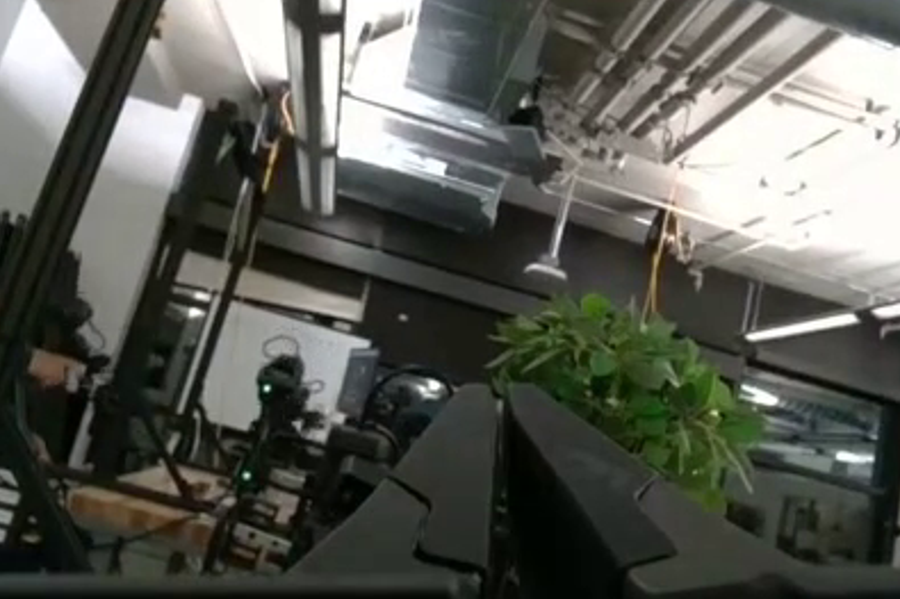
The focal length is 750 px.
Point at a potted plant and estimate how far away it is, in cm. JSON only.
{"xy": [600, 351], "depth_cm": 56.1}
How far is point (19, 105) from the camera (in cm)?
399.7
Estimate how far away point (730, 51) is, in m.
3.058
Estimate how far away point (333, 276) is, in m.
4.899
